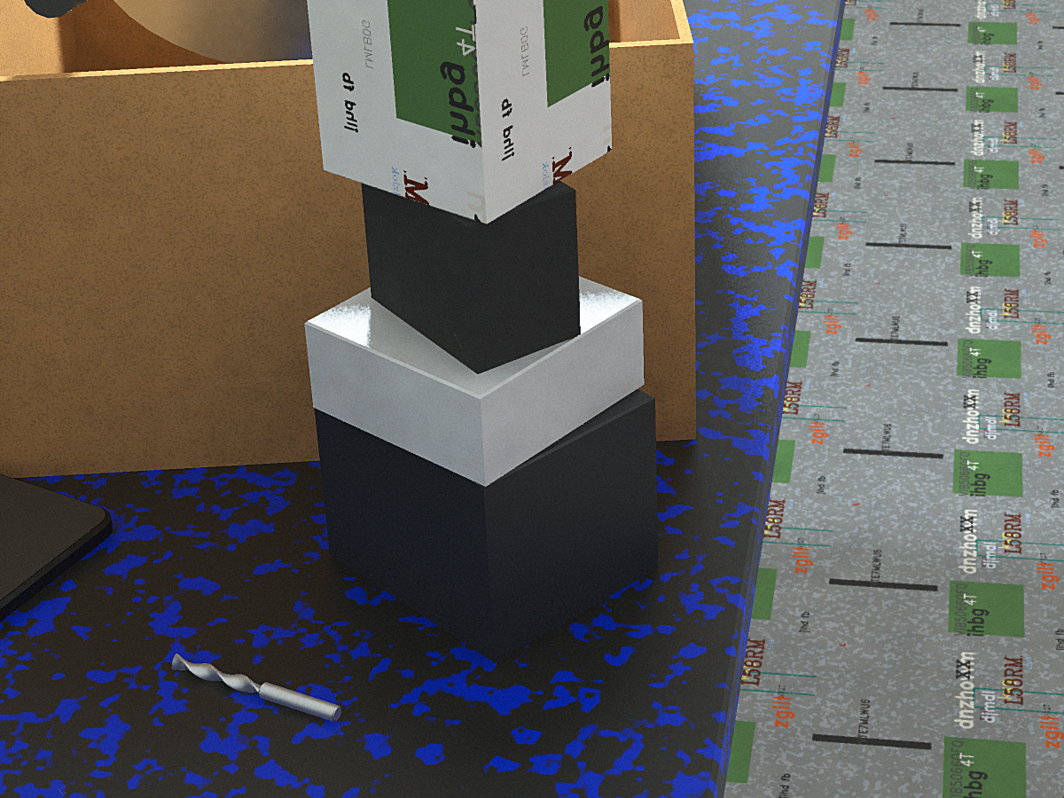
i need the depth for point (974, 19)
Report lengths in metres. Somewhere near 3.43 m.
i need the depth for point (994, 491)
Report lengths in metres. Somewhere near 2.37 m.
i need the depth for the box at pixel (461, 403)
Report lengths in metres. Somewhere near 0.76 m.
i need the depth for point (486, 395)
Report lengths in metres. Somewhere near 0.75 m.
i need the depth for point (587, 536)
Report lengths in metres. Somewhere near 0.82 m.
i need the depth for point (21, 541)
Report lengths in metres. Somewhere near 0.87 m.
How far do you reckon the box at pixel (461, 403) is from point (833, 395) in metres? Around 1.81 m.
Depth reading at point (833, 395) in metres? Point (833, 395) sits about 2.54 m away.
